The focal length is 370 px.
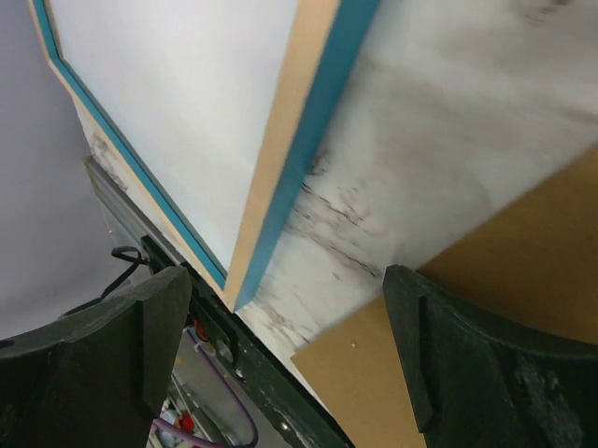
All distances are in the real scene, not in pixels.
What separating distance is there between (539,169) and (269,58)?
11.5 cm

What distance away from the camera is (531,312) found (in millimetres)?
119

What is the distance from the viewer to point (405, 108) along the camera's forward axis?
12.2cm

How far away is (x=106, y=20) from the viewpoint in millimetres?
270

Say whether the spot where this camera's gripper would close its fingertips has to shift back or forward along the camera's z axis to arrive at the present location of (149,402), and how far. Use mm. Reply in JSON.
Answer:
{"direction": "back", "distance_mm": 41}

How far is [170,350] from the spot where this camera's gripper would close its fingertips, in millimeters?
51

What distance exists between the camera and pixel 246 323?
0.333 metres

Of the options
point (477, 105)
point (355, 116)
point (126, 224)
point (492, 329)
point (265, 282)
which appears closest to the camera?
point (492, 329)

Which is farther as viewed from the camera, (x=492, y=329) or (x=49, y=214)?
(x=49, y=214)

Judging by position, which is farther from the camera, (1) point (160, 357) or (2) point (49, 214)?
(2) point (49, 214)

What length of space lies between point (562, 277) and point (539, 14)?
72mm

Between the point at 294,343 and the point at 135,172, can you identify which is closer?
the point at 294,343

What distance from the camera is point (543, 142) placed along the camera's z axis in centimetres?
9.6

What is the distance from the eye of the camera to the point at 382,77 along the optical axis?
0.123m

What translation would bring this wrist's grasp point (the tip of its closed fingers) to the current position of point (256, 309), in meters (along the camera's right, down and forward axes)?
(-0.031, 0.049, 0.151)

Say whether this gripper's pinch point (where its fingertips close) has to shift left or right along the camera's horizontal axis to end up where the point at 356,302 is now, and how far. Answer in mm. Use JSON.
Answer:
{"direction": "right", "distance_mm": 35}

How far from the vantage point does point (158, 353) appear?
11.4 centimetres

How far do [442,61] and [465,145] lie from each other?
26 millimetres

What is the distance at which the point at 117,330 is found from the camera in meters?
0.090

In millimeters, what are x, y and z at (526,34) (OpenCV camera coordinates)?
(55, -47, 88)

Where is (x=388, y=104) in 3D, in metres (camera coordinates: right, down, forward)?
(0.030, -0.042, 0.126)

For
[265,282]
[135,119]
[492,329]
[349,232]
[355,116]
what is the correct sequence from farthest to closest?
1. [135,119]
2. [265,282]
3. [349,232]
4. [355,116]
5. [492,329]

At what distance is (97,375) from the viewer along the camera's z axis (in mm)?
81

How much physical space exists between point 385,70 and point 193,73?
13.3 cm

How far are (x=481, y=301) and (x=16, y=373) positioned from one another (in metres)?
0.134

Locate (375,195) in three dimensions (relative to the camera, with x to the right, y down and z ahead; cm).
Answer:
(3.0, -1.2, 14.9)

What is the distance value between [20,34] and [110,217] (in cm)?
27.2
